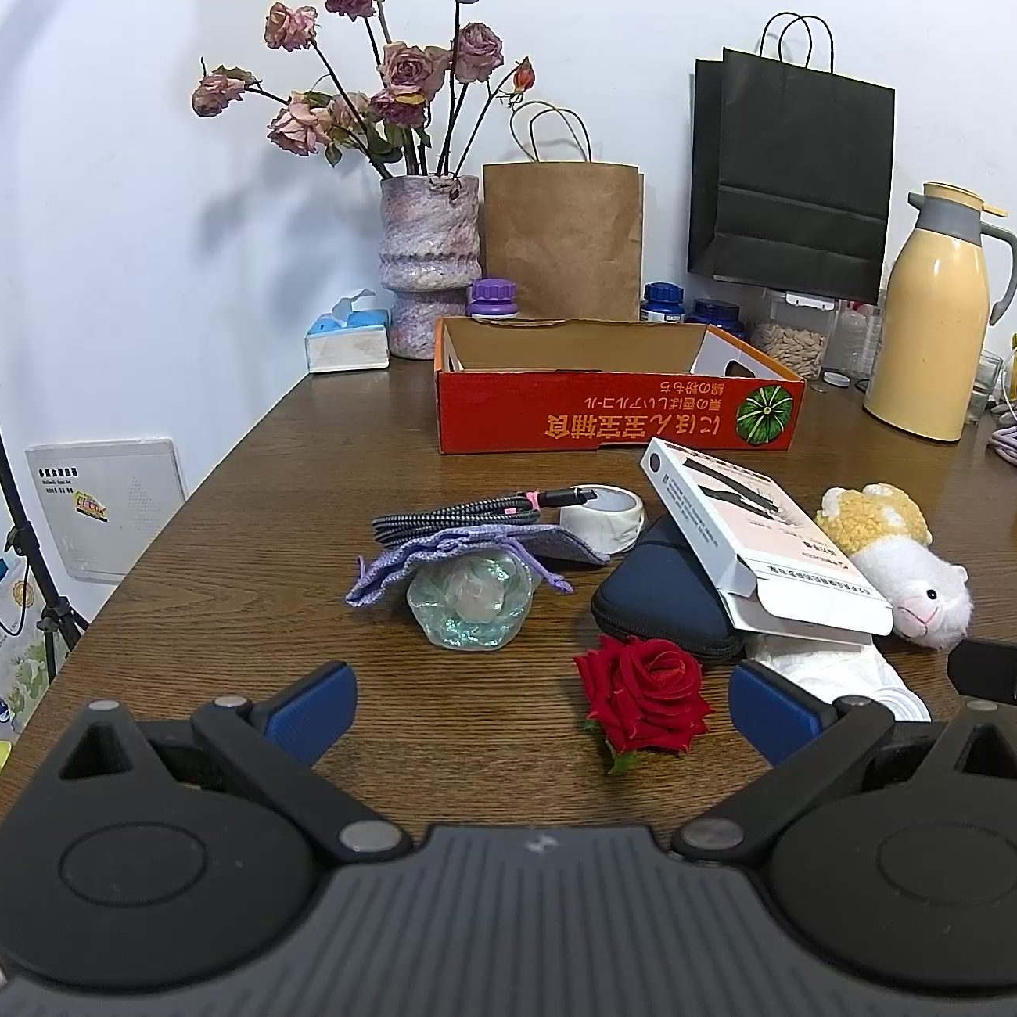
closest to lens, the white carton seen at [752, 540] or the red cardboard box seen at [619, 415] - The white carton.
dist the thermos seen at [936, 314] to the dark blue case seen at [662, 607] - 56 cm.
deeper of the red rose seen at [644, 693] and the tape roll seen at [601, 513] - The tape roll.
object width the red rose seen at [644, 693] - 5 cm.
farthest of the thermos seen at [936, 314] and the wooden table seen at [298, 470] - The thermos.
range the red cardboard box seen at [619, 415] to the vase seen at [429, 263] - 34 cm.
